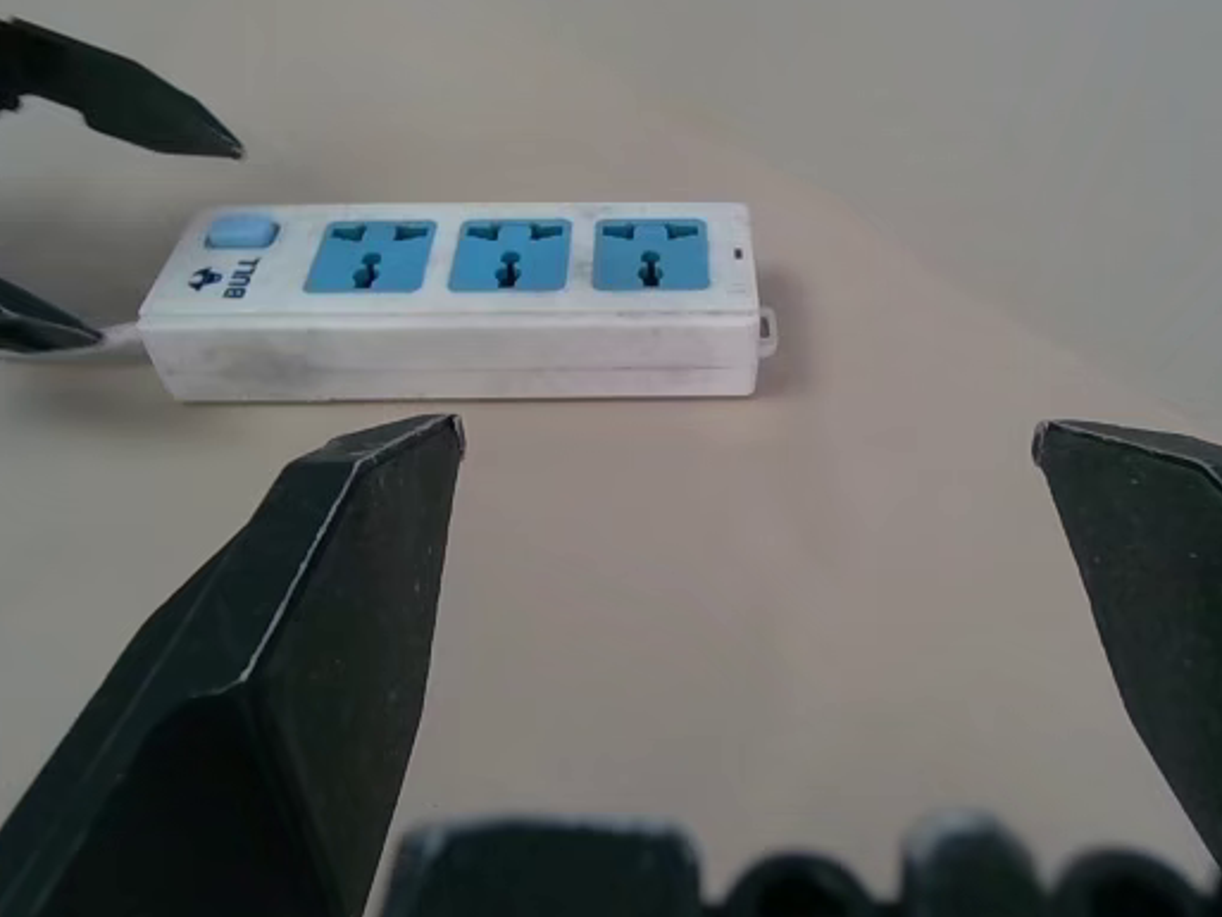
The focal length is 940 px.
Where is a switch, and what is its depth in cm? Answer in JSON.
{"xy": [251, 229], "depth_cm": 27.8}
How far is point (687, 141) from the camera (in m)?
0.38
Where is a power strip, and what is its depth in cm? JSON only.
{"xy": [298, 301], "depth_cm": 26.3}
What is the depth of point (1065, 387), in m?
0.28
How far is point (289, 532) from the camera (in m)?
0.07
